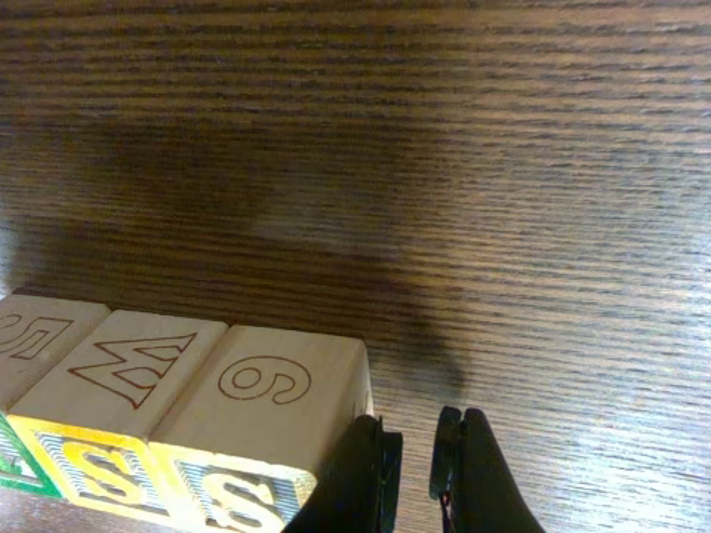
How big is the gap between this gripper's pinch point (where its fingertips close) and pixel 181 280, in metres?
0.05

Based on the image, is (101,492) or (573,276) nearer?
(573,276)

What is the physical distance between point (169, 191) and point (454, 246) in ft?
0.17

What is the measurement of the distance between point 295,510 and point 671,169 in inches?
3.12

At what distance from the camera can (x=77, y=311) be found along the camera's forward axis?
11.1 cm

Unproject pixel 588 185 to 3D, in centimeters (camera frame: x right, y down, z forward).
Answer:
(3.4, -1.2, 6.8)

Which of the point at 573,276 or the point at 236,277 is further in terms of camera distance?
the point at 236,277

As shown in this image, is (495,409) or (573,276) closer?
(573,276)

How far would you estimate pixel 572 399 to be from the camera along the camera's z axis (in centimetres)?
9.1

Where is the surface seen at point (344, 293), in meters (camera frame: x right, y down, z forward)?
(-0.002, 0.005, 0.092)

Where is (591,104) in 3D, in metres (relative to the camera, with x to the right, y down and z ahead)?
(0.032, -0.022, 0.062)

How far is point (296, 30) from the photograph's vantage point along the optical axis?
2.66 inches

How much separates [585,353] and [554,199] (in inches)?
1.24

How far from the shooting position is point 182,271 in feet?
0.33

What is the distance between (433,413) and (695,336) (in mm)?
53

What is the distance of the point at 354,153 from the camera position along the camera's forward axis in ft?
0.25

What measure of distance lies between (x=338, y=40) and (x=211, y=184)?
1.36 inches

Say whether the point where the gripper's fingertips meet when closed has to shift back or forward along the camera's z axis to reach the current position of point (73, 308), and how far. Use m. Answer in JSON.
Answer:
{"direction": "forward", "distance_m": 0.018}

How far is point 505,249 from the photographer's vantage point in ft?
0.25

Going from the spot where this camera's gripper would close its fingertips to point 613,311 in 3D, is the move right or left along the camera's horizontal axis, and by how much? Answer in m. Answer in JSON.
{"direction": "right", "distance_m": 0.038}

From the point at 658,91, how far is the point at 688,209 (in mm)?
18

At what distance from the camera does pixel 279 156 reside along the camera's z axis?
7.9 centimetres

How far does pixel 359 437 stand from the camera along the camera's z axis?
0.255 feet

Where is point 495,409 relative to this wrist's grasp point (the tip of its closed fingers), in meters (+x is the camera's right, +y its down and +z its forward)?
(0.023, -0.005, 0.004)

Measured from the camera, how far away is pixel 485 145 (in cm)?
6.9
